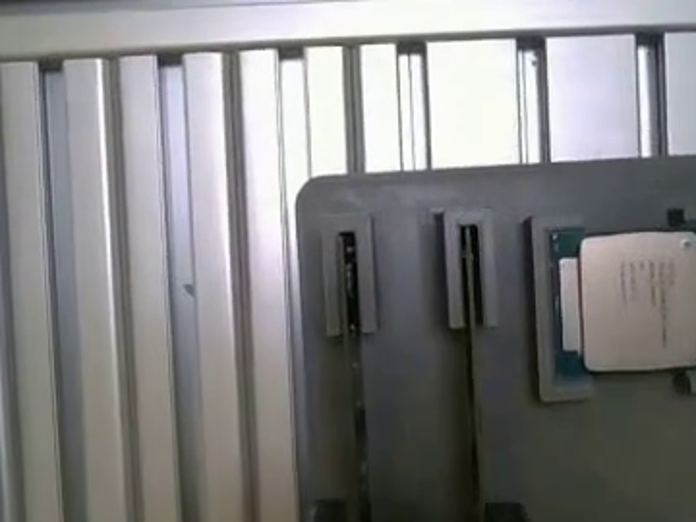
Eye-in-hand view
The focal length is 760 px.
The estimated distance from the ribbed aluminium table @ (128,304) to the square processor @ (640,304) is 17 centimetres.
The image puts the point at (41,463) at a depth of 26 centimetres.
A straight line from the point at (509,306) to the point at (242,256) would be 9 centimetres long.
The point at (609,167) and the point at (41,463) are 21 centimetres apart.
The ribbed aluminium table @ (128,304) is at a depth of 26 centimetres.
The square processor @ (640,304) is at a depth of 23 centimetres.
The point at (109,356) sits 26 centimetres from the camera.
